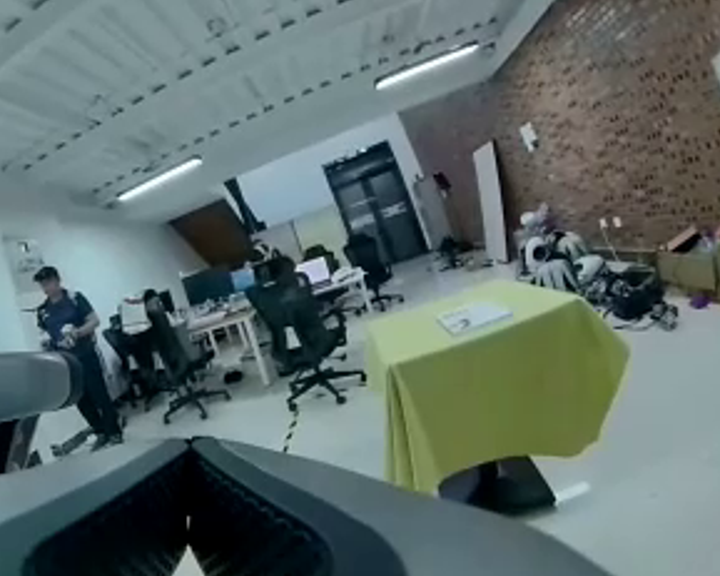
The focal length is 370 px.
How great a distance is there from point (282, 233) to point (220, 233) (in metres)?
1.069

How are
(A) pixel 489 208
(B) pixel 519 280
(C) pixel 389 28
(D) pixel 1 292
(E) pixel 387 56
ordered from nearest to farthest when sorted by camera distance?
1. (D) pixel 1 292
2. (C) pixel 389 28
3. (E) pixel 387 56
4. (B) pixel 519 280
5. (A) pixel 489 208

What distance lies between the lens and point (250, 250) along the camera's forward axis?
17.686ft

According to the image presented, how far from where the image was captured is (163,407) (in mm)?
3482

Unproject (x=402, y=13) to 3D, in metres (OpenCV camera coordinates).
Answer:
(0.598, -2.571, 3.323)

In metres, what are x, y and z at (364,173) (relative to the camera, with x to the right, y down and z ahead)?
(0.155, -2.032, 6.860)

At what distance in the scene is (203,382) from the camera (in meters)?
4.031

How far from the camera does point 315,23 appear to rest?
2.748 m

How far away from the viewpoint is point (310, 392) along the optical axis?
3131 millimetres

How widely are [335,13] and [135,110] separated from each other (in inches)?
76.56

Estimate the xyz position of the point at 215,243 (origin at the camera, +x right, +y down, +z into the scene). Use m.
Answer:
(-2.132, -0.679, 5.406)

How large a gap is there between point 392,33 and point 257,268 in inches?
114.58

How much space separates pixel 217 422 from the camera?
2.876 m

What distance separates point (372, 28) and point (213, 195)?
10.396ft

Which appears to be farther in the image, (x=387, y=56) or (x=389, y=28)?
(x=387, y=56)

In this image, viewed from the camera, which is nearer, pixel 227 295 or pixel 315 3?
pixel 315 3

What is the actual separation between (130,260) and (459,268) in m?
5.328

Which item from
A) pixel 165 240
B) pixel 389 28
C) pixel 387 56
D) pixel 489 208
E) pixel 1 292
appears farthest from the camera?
pixel 489 208

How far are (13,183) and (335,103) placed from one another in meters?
4.032

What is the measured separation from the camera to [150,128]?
3366mm

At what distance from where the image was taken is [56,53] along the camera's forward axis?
5.335 ft

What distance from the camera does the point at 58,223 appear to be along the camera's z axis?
3.174 m

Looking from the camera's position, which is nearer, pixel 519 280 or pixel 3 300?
pixel 3 300
